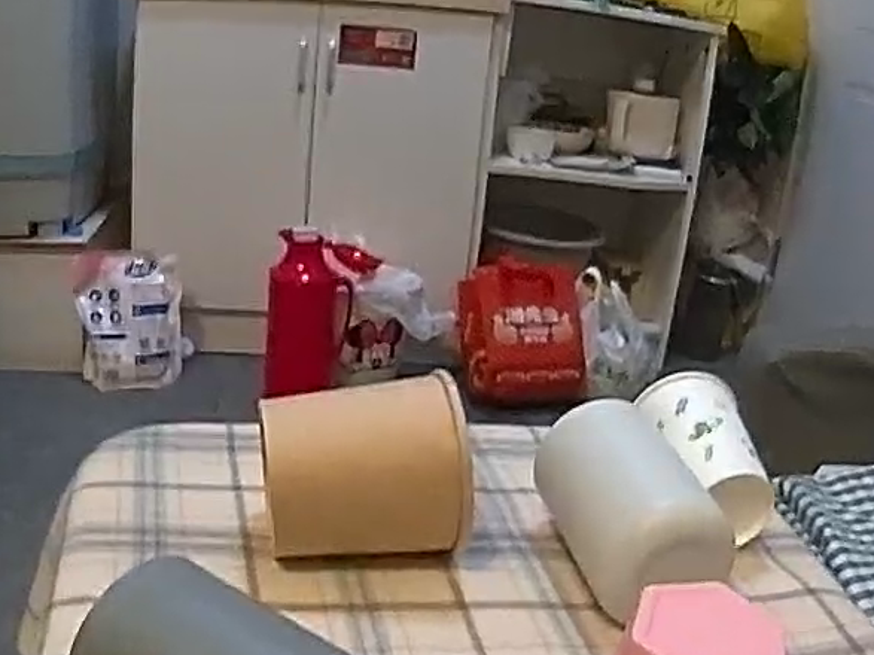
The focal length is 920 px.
What's the spatial distance between the brown paper cup seen at (364, 469) and the white cup seen at (694, 408)? Roughly is fine. 20 cm
How far should the jaws open to grab the brown paper cup seen at (364, 469)? Roughly is fine. 9 cm
How far is the brown paper cup seen at (364, 469) from where the picture was taken? Roughly is fine. 40 cm
